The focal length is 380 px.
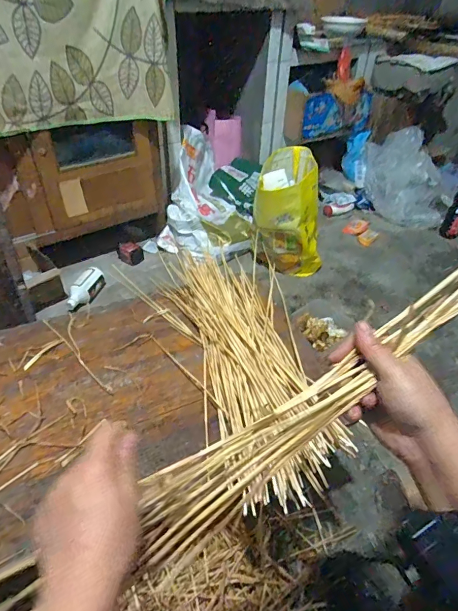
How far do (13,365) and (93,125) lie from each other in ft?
2.672

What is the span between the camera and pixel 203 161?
5.689 feet

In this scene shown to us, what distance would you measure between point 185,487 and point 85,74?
118.6 cm

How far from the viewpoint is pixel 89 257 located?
1.433 m

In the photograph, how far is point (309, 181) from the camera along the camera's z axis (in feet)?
4.119

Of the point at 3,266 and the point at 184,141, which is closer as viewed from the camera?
the point at 3,266

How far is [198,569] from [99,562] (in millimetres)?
515

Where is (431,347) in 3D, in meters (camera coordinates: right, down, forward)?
(0.679, 0.142, 1.288)

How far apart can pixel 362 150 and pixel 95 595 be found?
2.026 meters

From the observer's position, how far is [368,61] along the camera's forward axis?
6.307 feet

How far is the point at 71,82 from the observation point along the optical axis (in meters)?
1.100

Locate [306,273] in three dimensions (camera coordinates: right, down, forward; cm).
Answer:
(29.7, -12.2, 147.4)

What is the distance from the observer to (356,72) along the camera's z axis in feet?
6.219

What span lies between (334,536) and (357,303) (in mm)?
749

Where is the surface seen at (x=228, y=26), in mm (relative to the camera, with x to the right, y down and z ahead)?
(-3, -1109, 1528)

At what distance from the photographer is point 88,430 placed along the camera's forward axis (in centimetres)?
64.5

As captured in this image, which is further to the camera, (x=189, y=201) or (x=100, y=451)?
(x=189, y=201)

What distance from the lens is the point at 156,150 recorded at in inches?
54.92

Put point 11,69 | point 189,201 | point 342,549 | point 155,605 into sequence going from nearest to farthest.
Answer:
point 155,605
point 342,549
point 11,69
point 189,201

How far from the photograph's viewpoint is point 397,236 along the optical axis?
1745 millimetres

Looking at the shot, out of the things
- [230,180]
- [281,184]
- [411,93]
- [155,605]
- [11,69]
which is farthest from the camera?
[411,93]

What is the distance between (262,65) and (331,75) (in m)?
0.329

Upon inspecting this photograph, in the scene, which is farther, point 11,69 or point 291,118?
point 291,118
